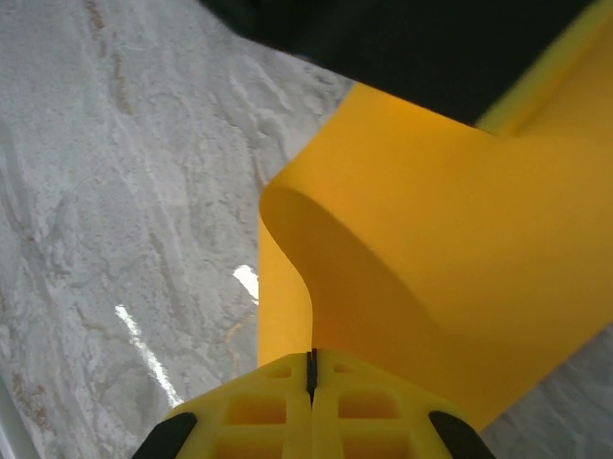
What's the z-distance of the point at (385, 377) from the camera (mm)?
Answer:
75 mm
Of the point at (104, 194) and the point at (306, 52), is the latter farther from the camera? Return a boolean.
Answer:
false
Taking 88 mm as the threshold, is the point at (278, 252) beyond it from the camera? Return a boolean.
Answer:
true
Need depth of the point at (84, 221) from the camera. Give it in mm.
Answer:
183 mm
How much distance separates the camera from the point at (23, 134) (mm)?
Answer:
214 mm
Guess how far the point at (28, 207) is from the lens. Give it in mm.
Answer:
207 mm
